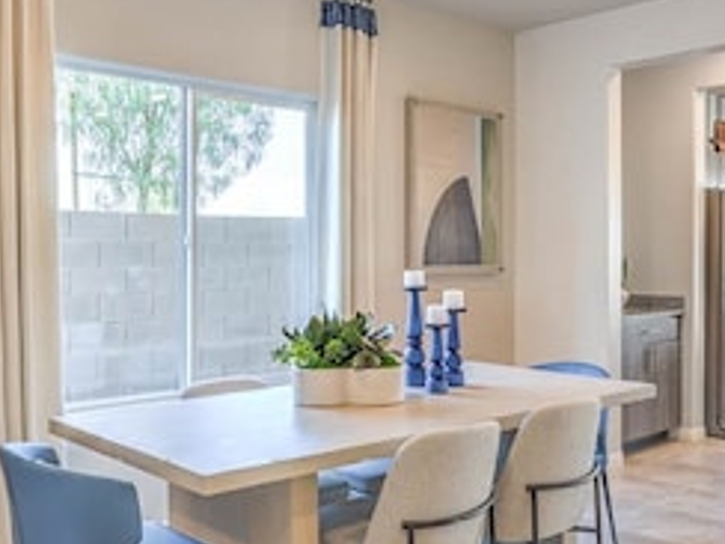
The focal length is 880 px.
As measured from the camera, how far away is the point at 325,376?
2.89 meters

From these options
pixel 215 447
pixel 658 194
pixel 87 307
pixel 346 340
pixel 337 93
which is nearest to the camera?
pixel 215 447

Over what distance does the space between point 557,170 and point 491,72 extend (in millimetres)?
732

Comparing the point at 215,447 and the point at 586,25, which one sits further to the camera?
the point at 586,25

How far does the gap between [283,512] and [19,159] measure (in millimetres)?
1844

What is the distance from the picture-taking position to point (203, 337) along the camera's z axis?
13.5 ft

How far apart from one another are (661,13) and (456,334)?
2.66 meters

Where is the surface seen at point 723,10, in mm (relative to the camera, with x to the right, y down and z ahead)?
(1868, -1344, 4658)

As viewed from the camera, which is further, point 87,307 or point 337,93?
point 337,93

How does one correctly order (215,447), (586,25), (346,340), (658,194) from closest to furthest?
(215,447)
(346,340)
(586,25)
(658,194)

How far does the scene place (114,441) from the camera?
2.33 metres

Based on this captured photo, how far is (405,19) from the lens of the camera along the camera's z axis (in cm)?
502

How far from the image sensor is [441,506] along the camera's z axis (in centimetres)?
232

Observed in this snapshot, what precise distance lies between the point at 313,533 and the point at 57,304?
65.2 inches

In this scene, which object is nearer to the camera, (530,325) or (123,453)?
(123,453)

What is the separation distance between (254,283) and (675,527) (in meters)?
2.33

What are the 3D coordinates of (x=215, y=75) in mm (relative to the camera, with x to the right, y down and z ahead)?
(-681, -895, 4104)

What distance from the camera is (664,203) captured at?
20.6 ft

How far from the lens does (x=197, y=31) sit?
4.04m

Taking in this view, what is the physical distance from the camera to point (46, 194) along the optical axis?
343 cm

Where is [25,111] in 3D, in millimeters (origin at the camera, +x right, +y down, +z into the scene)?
(-1285, -604, 3373)

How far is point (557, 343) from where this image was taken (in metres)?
5.49

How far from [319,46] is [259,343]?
1539mm
